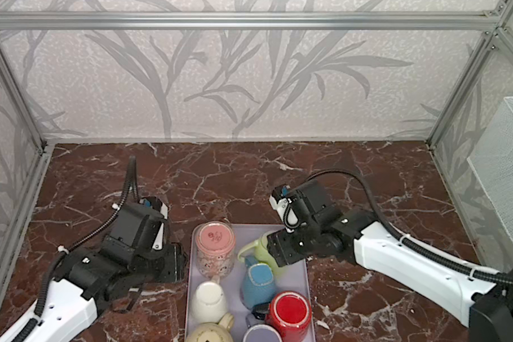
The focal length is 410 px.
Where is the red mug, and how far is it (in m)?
(290, 313), 0.825 m
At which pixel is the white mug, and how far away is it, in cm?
(209, 302), 81.5 cm
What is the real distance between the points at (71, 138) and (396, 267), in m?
1.03
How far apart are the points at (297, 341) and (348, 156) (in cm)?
58.0
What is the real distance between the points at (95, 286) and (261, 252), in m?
0.45
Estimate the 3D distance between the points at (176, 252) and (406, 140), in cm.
89.4
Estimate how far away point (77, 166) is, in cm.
118.4
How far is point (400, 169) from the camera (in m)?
1.18
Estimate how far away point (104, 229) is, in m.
0.60
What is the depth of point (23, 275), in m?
0.97
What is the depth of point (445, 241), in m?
1.03
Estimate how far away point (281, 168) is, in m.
1.18
